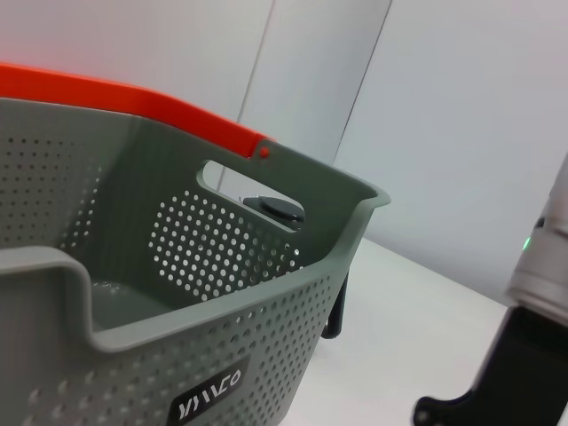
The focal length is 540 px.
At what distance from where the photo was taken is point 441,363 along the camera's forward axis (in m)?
0.608

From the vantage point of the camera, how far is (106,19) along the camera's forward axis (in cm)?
44.4

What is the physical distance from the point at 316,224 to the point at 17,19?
0.260 meters

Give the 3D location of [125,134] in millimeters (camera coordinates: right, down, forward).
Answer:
(-134, -73, 478)

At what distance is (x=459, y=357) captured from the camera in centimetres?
63.7

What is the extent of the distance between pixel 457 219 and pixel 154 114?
24.90 inches

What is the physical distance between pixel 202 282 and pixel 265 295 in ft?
0.805

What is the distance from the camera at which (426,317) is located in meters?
0.722

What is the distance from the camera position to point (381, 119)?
3.179ft

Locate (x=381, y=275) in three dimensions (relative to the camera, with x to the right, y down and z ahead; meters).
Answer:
(0.156, 0.089, 0.821)

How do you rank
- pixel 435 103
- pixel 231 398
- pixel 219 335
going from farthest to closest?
1. pixel 435 103
2. pixel 231 398
3. pixel 219 335

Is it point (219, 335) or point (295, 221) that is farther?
point (295, 221)

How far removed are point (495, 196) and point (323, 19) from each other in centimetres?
42.0

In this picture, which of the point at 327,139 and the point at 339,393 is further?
the point at 327,139

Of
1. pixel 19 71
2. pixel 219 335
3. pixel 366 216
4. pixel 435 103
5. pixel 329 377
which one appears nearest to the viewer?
pixel 219 335

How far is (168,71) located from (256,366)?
13.14 inches

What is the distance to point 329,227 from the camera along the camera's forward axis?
416 mm

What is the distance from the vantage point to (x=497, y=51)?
2.876ft

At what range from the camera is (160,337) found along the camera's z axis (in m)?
0.194

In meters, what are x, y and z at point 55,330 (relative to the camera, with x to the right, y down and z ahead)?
(-0.066, 0.034, 0.161)

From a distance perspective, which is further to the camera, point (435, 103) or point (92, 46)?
point (435, 103)

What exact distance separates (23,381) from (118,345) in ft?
0.096

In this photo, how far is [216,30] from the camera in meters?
0.564
